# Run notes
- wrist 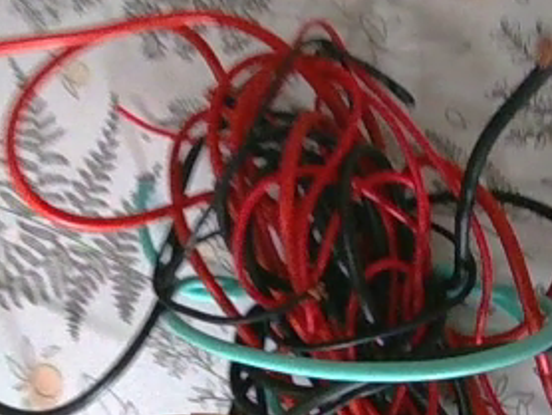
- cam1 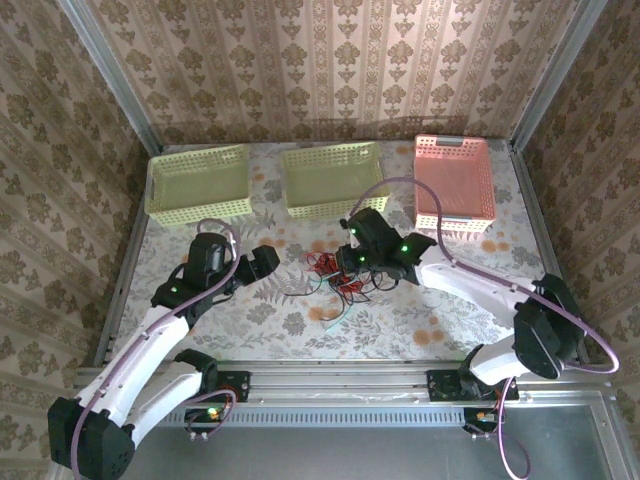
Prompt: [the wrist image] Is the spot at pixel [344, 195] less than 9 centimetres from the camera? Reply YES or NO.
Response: NO.

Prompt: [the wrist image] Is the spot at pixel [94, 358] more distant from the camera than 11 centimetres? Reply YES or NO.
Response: YES.

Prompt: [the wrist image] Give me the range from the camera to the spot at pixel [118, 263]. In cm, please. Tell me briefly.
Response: 24.0 centimetres or so.

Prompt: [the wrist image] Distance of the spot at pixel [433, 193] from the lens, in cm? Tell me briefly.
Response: Maybe 20.7 centimetres.

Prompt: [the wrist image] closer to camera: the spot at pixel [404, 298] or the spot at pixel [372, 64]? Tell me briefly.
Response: The spot at pixel [404, 298].

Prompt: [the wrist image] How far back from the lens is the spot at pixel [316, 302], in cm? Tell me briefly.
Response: Roughly 18.0 centimetres from the viewpoint.

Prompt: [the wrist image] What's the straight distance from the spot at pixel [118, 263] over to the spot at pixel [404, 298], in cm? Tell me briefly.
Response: Approximately 9.5 centimetres.

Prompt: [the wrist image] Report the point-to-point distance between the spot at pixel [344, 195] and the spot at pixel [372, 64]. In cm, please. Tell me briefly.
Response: About 6.0 centimetres.

